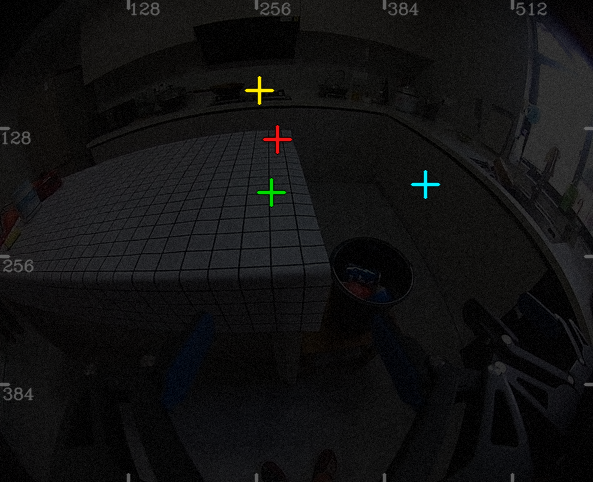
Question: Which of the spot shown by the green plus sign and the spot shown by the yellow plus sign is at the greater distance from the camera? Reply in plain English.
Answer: I'd go with the spot shown by the yellow plus sign.

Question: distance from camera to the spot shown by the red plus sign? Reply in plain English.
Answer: Around 69.6cm.

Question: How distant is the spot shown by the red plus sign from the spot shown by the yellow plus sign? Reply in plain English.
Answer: About 175.4cm.

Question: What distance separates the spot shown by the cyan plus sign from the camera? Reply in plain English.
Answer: About 132.7cm.

